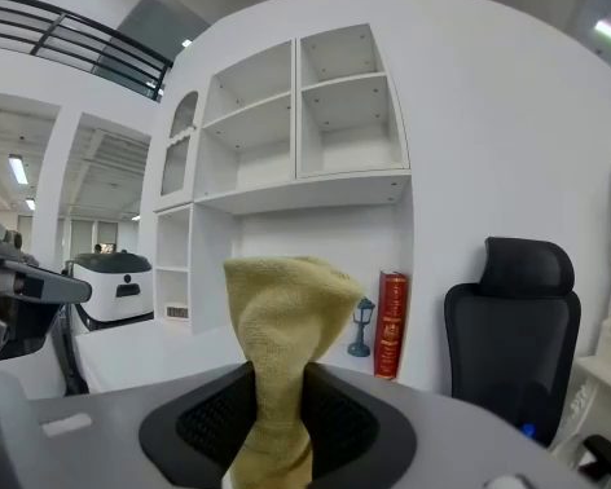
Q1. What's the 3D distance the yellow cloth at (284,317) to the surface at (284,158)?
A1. Best guess: 83.0 cm.

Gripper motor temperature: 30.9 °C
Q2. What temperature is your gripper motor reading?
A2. 30.9 °C

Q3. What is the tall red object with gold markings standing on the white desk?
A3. It looks like a thick red book with gold lettering on its spine.

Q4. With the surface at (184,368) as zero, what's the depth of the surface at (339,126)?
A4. By about 32.8 cm.

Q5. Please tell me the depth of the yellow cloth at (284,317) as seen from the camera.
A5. That's 9.2 cm.

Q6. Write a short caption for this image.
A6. A robot gripper holds up a yellow cloth in front of a white desk and shelving unit.

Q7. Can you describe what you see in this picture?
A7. My gripper is holding a yellow cloth in front of a white desk with empty shelves above it, with a small lantern and a red book on the desk and a black mesh office chair to the right.

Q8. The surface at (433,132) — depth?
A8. Close to 57.6 cm.

